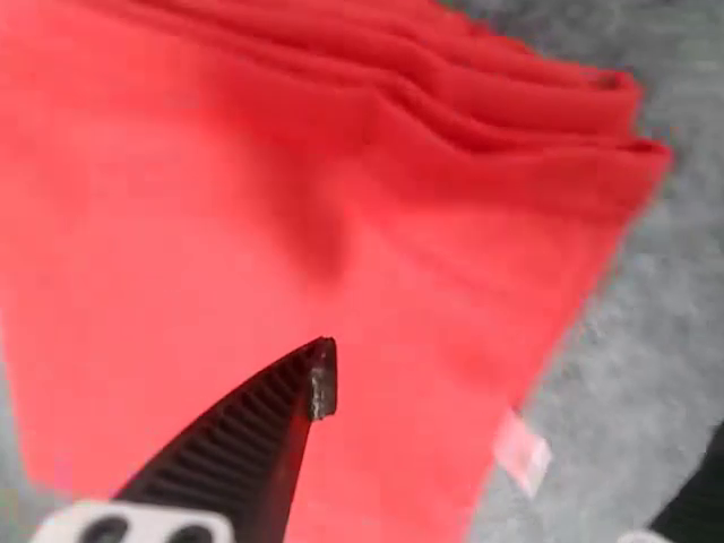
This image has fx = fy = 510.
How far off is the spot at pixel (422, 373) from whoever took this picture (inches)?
Approximately 7.2 in
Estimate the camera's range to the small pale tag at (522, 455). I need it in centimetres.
Approximately 19.5 cm
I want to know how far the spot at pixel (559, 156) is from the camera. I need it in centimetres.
Approximately 14.2 cm
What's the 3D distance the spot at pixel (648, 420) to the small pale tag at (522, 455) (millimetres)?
Approximately 46 mm
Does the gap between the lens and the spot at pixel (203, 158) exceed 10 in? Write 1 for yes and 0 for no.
0
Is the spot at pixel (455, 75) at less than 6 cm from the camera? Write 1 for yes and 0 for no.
0
